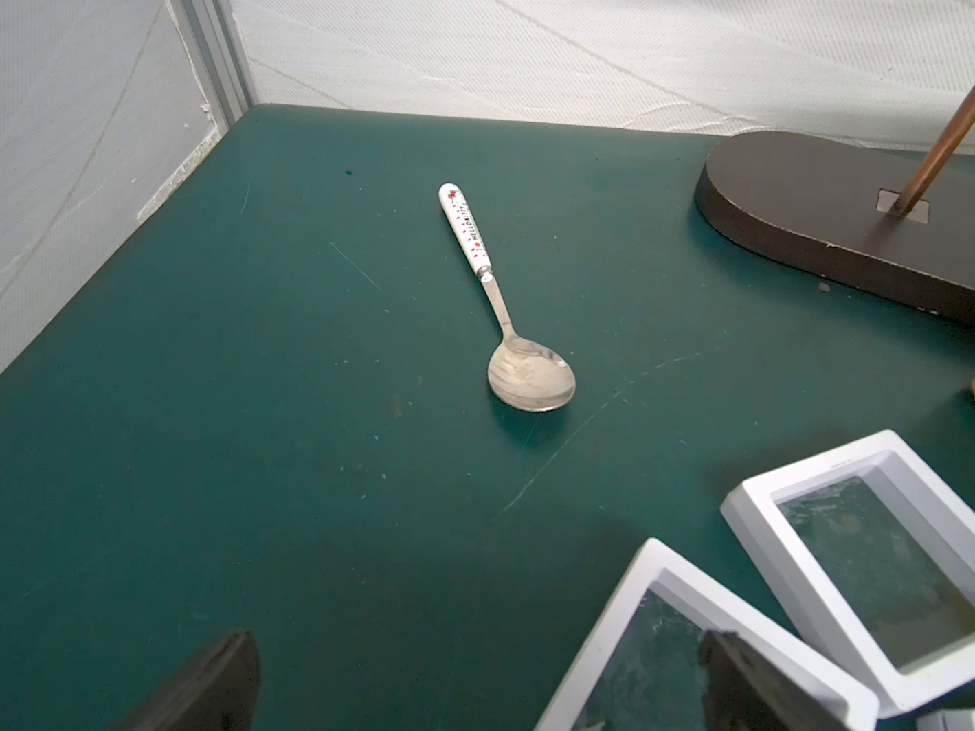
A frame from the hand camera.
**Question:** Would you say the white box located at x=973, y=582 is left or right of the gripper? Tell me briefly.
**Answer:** The answer is right.

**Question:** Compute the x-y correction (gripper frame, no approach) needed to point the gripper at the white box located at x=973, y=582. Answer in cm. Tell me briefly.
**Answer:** Move 15.9 centimetres right and 2.8 centimetres down.

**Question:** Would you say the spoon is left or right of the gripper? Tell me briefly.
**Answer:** The answer is right.

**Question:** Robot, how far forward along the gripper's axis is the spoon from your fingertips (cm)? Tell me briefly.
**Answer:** Roughly 11.5 centimetres.

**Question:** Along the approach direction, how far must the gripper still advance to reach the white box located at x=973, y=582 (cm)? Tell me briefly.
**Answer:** Roughly 4.5 centimetres.

